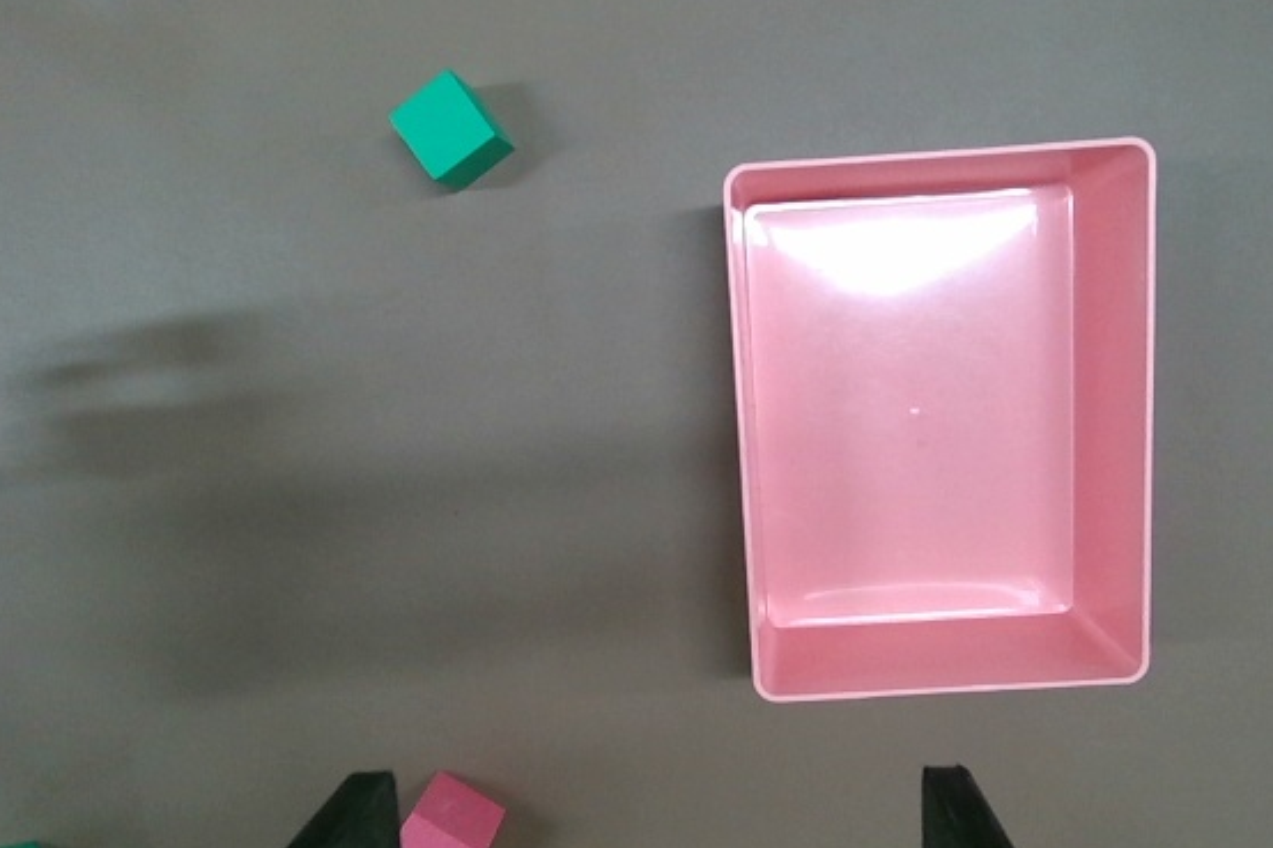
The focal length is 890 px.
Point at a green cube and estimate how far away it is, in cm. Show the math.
Pixel: (451, 132)
Endpoints: (416, 158), (484, 107)
Span in pixels = sqrt((484 - 416)**2 + (158 - 107)**2) = 85 px
Physical span ~ 5.3 cm
Depth = focal length * physical span / span in pixels = 890 * 5.3 / 85 = 55.5 cm
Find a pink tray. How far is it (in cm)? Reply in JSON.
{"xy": [940, 313], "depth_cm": 59.9}
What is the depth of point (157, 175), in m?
0.603
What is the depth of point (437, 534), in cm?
64.1
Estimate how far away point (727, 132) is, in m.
0.585
